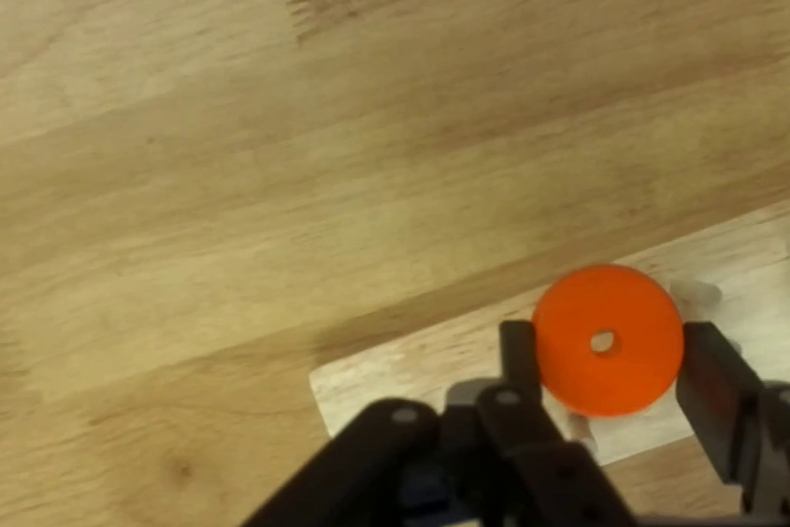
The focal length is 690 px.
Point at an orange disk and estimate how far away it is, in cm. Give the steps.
Pixel: (628, 345)
Edge pixels: (573, 270), (640, 411)
Apparent size = sqrt((640 - 573)**2 + (411 - 270)**2) = 156 px
True size ~ 3.6 cm
Distance = focal length * true size / apparent size = 690 * 3.6 / 156 = 15.9 cm
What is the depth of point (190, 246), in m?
0.204
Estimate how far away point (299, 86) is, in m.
0.199
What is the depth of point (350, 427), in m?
0.116
